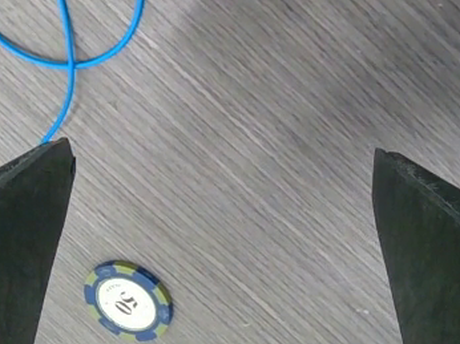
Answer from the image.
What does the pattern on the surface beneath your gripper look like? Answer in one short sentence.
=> It is grey with fine, streaky lines like wood grain running diagonally.
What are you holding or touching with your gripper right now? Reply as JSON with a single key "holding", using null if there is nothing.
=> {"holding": null}
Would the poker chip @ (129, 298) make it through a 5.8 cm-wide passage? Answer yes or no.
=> yes
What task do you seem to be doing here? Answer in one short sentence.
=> I may be about to pick something up from the surface, but the exact task isn't clear from this photo.
